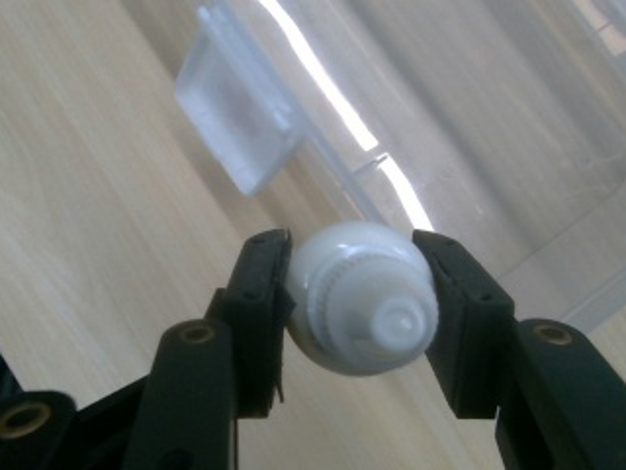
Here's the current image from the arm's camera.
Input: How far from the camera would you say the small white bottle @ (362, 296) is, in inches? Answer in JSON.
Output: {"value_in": 2.9}
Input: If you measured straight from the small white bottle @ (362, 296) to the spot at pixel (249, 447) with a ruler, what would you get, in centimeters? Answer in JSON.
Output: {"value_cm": 21.6}
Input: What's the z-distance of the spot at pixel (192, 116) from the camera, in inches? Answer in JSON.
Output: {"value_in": 8.4}
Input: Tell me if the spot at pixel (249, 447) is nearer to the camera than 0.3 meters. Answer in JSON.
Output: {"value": true}
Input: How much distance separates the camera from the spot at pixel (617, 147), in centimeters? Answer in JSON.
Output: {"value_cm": 27.3}
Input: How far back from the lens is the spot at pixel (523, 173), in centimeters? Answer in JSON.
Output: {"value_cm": 26.9}
